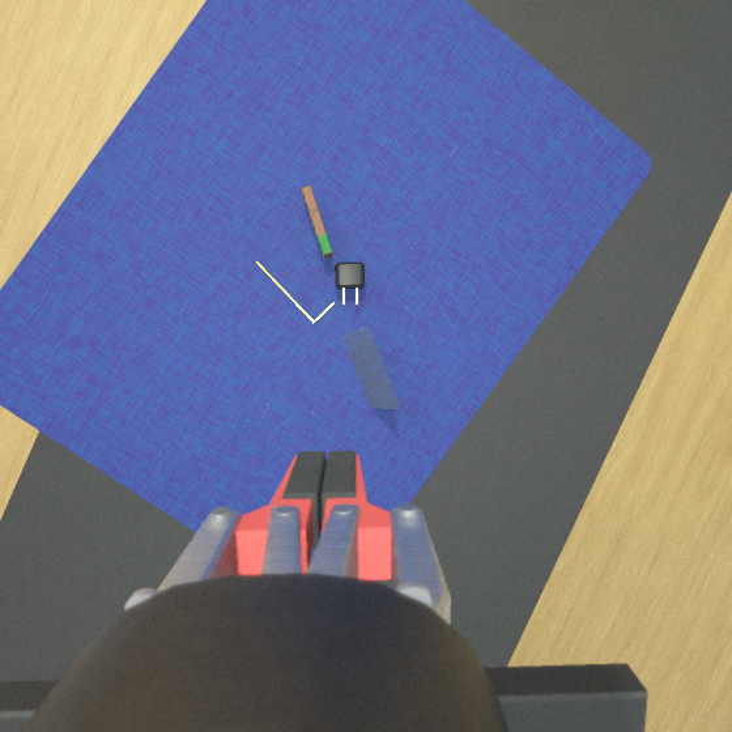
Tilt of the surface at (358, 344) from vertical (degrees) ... 20 deg
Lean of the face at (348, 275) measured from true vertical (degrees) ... 90 deg
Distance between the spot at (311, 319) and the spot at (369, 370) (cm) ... 7.7 cm
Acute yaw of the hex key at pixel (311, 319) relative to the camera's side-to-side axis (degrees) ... 47 deg
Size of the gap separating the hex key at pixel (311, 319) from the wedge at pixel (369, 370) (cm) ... 2.7 cm
